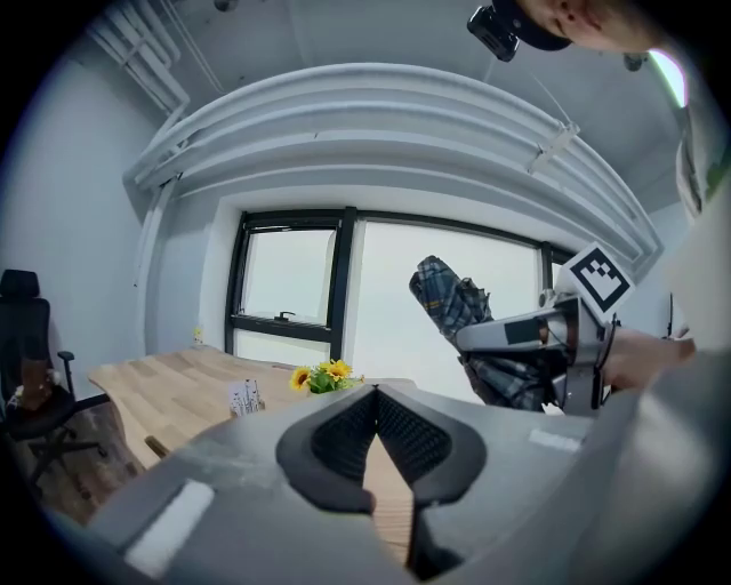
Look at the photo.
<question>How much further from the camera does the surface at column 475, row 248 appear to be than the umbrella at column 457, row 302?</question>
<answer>about 0.965 metres</answer>
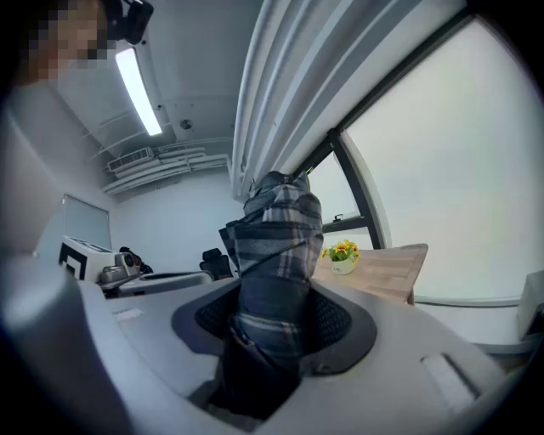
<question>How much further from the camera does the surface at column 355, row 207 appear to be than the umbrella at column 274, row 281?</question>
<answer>about 1.057 metres</answer>
